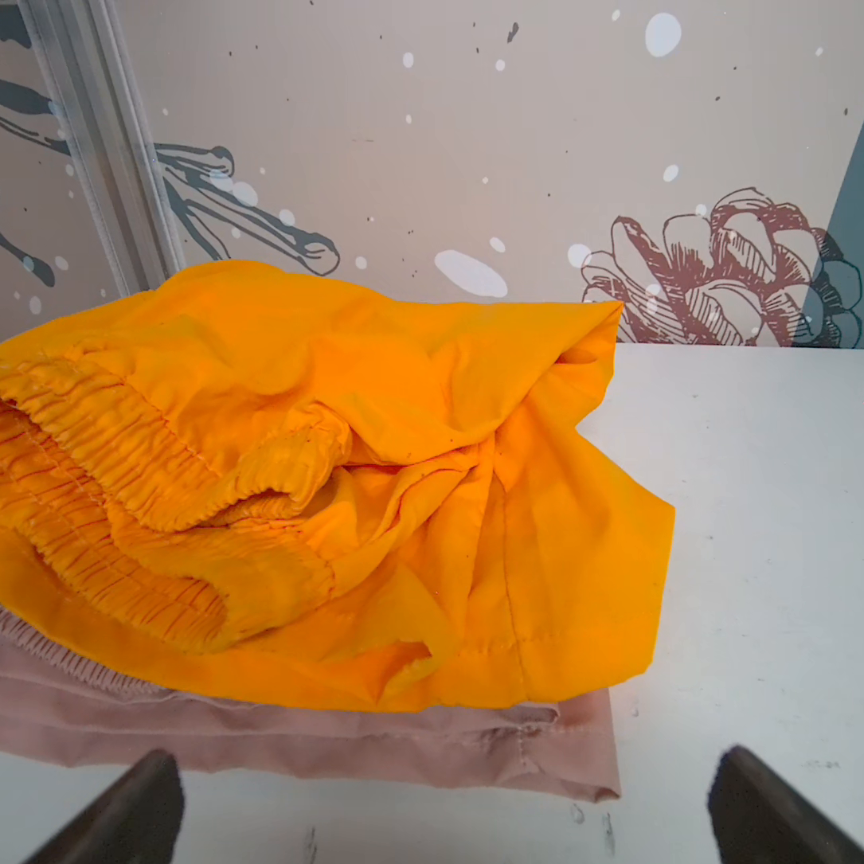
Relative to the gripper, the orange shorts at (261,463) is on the left.
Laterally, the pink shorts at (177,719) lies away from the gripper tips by 101 millimeters to the left.
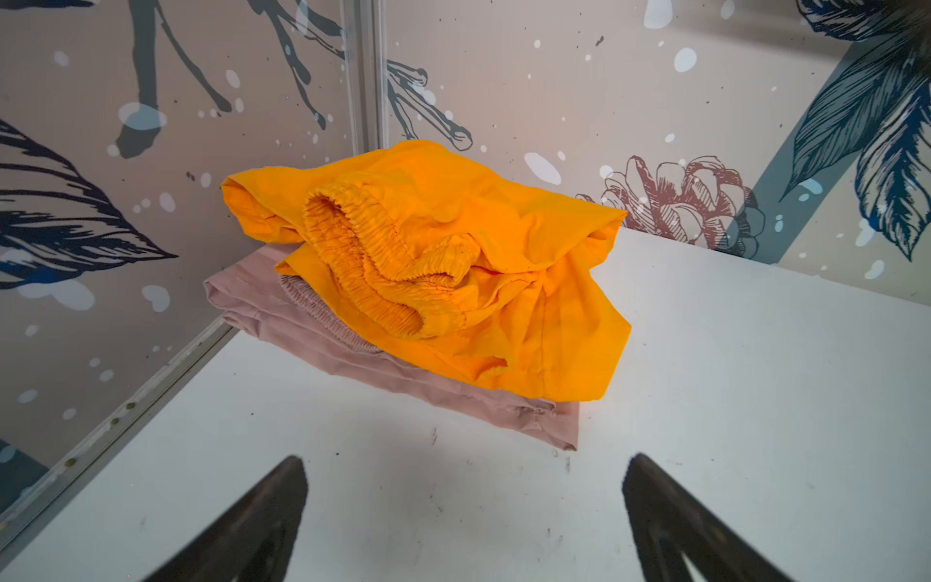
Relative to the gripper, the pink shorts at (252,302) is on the left.
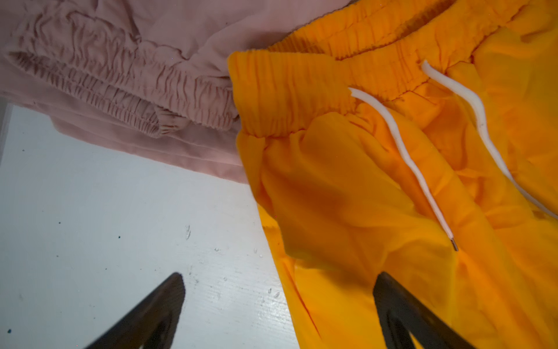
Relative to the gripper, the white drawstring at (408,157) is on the right.
